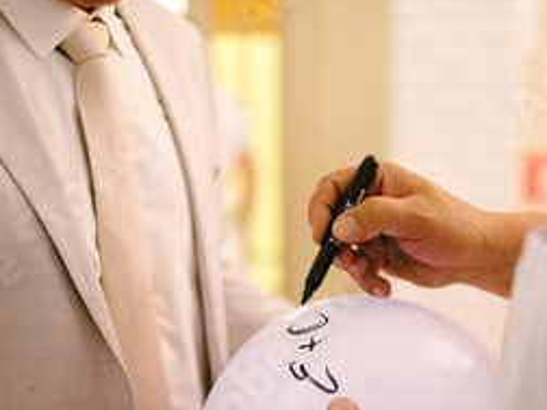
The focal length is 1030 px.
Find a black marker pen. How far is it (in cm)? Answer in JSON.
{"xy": [341, 207], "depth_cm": 91.9}
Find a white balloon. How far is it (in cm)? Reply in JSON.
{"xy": [370, 372], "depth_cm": 73.4}
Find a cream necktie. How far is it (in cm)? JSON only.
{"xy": [122, 228], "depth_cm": 89.6}
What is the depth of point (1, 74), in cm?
85.2
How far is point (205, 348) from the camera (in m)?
1.037
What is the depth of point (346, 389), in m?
0.730
